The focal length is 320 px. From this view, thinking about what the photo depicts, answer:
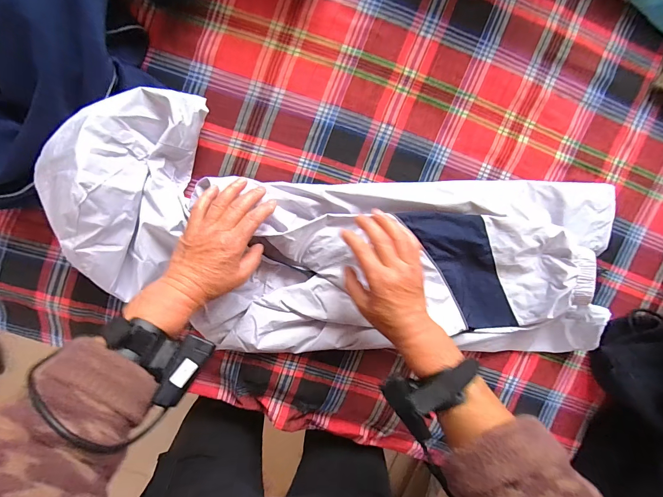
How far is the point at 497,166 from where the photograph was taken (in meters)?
0.454

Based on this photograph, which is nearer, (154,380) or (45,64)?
(154,380)

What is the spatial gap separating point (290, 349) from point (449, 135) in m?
0.370

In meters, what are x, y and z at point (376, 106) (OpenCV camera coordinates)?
(0.060, -0.192, 0.434)

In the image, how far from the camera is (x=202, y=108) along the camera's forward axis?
1.282 ft

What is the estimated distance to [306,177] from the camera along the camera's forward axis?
0.445 m

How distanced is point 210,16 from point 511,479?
58.7 centimetres

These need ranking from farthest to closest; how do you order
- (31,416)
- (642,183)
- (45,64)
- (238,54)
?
1. (642,183)
2. (238,54)
3. (45,64)
4. (31,416)

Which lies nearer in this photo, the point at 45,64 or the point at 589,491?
the point at 589,491

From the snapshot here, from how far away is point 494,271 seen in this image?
1.504 feet

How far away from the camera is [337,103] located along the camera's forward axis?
433 millimetres

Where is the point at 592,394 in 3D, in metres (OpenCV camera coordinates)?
(0.412, 0.230, 0.507)

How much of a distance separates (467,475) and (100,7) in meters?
0.600

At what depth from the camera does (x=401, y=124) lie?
440 millimetres

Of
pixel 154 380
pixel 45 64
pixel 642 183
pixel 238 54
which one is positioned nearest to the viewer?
pixel 154 380

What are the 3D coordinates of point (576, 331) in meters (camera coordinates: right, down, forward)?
(0.353, 0.121, 0.464)

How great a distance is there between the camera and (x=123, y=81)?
371mm

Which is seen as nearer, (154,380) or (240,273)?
(154,380)

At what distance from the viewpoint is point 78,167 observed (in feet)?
1.082

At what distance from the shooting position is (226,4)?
0.403m

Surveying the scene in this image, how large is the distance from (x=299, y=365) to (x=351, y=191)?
10.30 inches

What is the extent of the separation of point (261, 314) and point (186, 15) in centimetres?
38.5

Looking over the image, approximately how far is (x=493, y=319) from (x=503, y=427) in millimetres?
195
